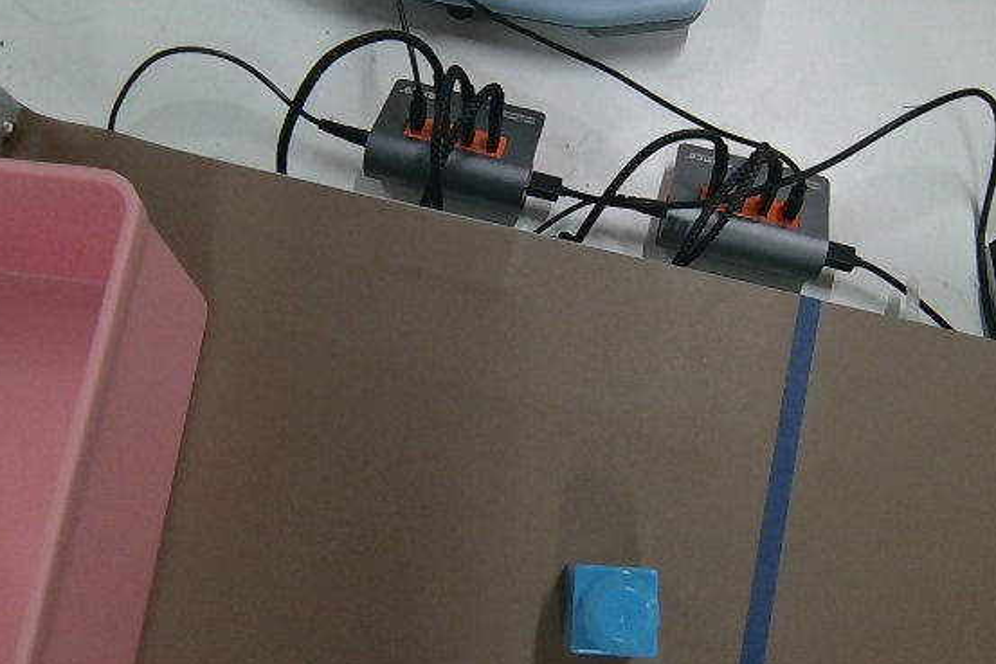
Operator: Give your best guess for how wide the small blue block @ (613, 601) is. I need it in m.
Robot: I'd say 0.033 m.
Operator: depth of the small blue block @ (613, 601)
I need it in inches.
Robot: 11.3 in.
